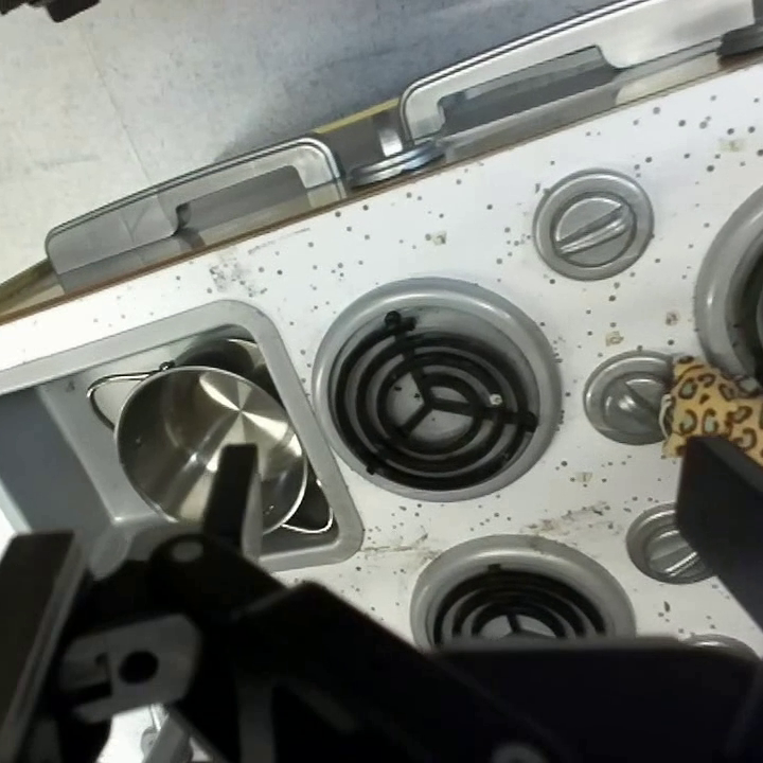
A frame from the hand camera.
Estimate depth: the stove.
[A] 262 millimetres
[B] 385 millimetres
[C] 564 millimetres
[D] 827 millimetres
[B]
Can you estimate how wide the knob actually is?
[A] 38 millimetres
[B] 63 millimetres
[A]
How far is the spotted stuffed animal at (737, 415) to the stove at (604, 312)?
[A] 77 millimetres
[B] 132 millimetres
[A]
